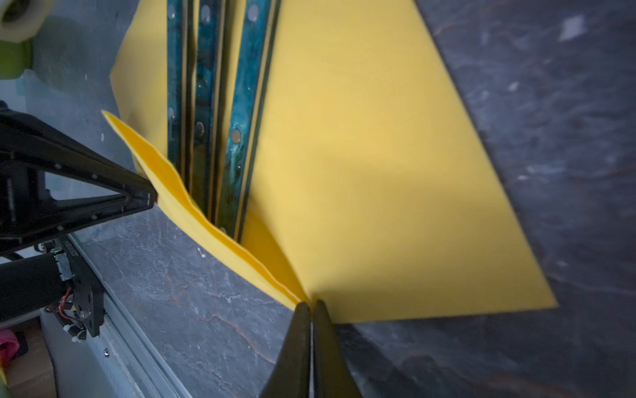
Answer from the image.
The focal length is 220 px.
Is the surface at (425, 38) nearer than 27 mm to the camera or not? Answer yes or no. No.
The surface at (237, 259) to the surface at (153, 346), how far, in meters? 0.170 m.
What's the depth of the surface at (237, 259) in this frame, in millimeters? 108 mm.
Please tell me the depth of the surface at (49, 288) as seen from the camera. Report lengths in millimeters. 270 mm.
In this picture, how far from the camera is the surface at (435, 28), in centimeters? 6.5 cm.
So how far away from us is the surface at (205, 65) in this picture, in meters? 0.103 m.
